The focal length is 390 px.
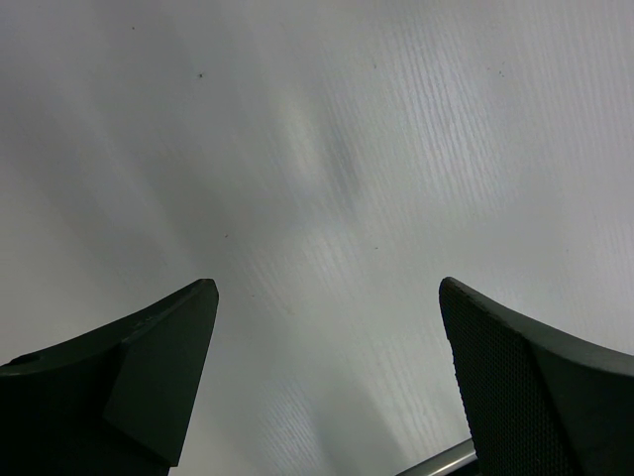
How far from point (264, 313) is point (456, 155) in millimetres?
142

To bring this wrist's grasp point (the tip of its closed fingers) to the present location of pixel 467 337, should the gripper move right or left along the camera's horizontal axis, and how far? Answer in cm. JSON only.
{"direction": "right", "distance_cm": 4.4}

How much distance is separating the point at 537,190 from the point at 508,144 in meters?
0.04

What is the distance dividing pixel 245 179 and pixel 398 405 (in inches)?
7.29

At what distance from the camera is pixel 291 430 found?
0.26 metres

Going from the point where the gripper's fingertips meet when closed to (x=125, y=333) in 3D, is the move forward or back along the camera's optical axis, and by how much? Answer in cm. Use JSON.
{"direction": "back", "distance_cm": 5.8}

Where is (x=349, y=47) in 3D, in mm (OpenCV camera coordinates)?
(13, -94, 190)

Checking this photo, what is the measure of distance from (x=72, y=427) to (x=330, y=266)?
16.6 cm

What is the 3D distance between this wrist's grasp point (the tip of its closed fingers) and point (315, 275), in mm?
76

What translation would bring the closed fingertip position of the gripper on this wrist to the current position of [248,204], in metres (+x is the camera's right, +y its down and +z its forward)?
(-0.040, -0.037, 0.056)

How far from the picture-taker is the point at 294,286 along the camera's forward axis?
0.23 m

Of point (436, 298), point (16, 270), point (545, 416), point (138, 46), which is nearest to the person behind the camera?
point (545, 416)

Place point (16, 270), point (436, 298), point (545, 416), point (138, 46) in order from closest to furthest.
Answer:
point (545, 416) < point (138, 46) < point (16, 270) < point (436, 298)

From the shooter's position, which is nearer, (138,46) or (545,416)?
(545,416)

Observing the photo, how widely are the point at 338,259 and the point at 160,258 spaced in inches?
3.83

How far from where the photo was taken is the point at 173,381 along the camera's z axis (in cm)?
11.0

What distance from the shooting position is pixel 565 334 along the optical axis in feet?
0.29

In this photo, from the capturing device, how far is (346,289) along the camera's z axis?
9.12 inches

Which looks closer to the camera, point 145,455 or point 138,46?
point 145,455

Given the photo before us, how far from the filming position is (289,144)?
200mm

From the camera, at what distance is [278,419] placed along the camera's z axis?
0.831 ft

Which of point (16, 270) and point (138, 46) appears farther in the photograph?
point (16, 270)

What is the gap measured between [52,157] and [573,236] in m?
0.30

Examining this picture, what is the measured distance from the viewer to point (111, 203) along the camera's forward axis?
193 mm

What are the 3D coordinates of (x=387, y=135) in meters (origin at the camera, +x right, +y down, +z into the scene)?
(0.035, -0.055, 0.207)

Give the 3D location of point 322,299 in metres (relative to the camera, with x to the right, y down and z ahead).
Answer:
(0.000, 0.036, 0.231)

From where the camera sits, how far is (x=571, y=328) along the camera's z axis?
0.897 feet
